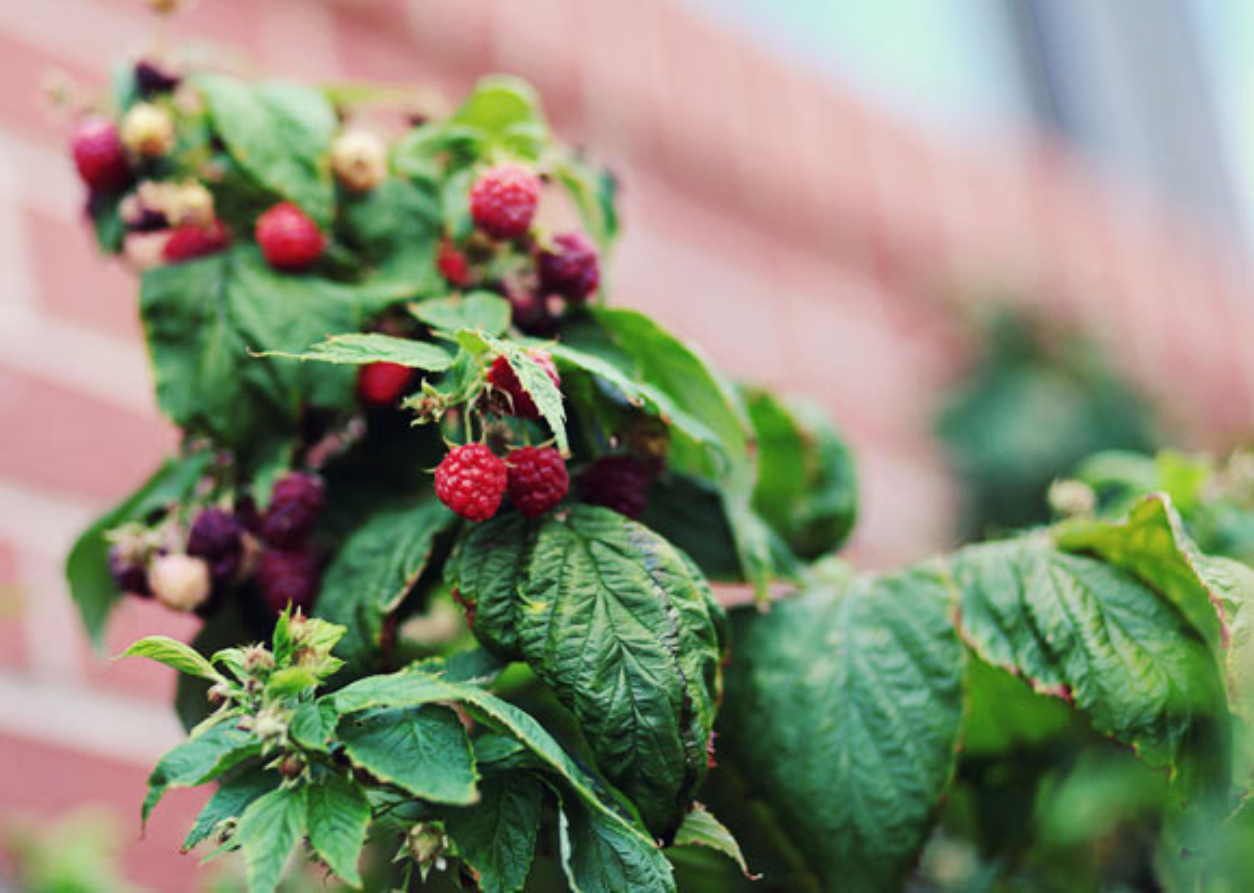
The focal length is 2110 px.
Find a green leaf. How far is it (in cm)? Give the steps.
Position in the image: (606, 641)
Opposite edges: (515, 515), (701, 779)
Apparent span = √((701 − 515)² + (779 − 515)²) = 323 px
Actual span ≈ 7.3 cm
Distance = focal length × actual span ÷ apparent span = 2110 × 7.3 ÷ 323 = 47.7 cm
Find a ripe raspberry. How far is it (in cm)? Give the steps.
Position in the image: (619, 483)
Opposite edges: (580, 487), (656, 476)
Apparent span = √((656 − 580)² + (487 − 476)²) = 77 px
Actual span ≈ 1.9 cm
Distance = focal length × actual span ÷ apparent span = 2110 × 1.9 ÷ 77 = 52.1 cm
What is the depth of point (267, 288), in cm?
55.0
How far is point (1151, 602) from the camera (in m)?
0.520
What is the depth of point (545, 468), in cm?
50.2
